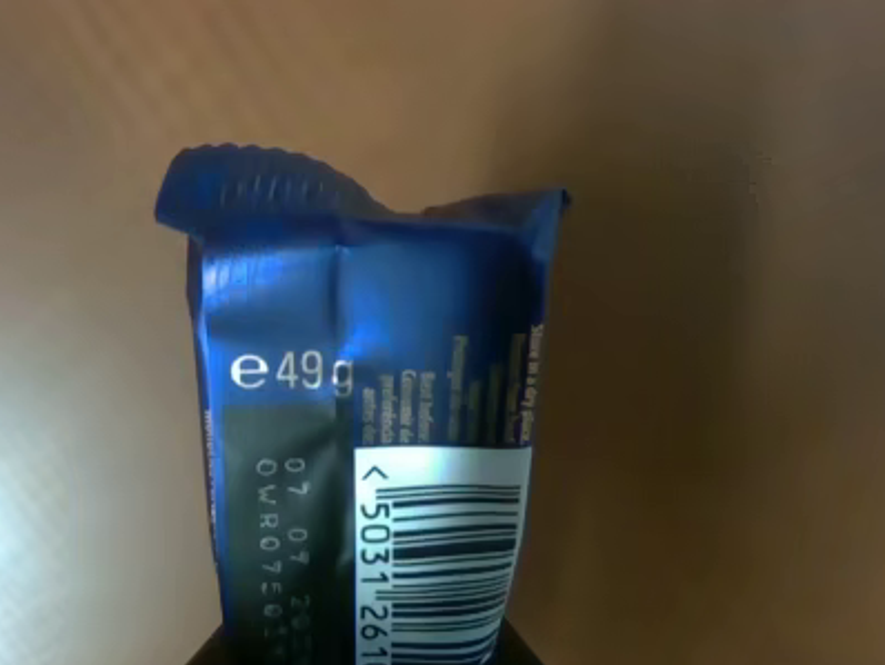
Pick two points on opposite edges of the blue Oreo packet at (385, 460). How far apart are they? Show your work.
Actual span ≈ 3.3 cm
Endpoints: (204, 437), (529, 479)
Apparent span = √((529 - 204)² + (479 - 437)²) = 328 px
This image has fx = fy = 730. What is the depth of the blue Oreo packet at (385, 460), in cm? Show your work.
Depth = focal length · actual span / apparent span = 730 · 3.3 / 328 = 7.3 cm
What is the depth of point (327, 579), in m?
0.08
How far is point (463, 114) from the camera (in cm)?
22.6
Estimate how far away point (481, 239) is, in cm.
6.8
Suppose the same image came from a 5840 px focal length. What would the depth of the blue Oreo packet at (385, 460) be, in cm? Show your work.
Depth = focal length · actual span / apparent span = 5840 · 3.3 / 328 = 58.8 cm
